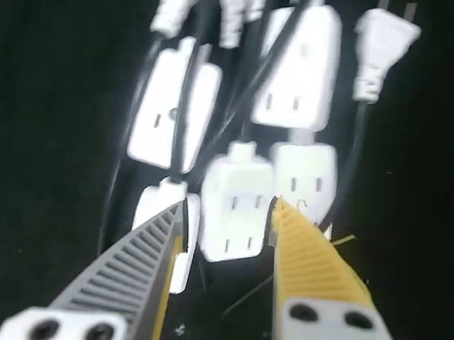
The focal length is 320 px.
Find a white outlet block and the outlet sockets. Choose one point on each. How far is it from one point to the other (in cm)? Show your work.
White outlet block: at (237, 213), depth ≈ 14.0 cm
Outlet sockets: at (298, 78), depth ≈ 13.9 cm
Difference in the image plane ≈ 6.4 cm
Depth difference = 14.0 - 13.9 = 0.1 cm
Straight-line distance = √(difference in the image plane² + depth difference²) = √(6.4² + 0.1²) = 6.4 cm
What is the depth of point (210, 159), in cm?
14.7
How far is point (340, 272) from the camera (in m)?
0.09
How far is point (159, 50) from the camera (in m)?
0.14
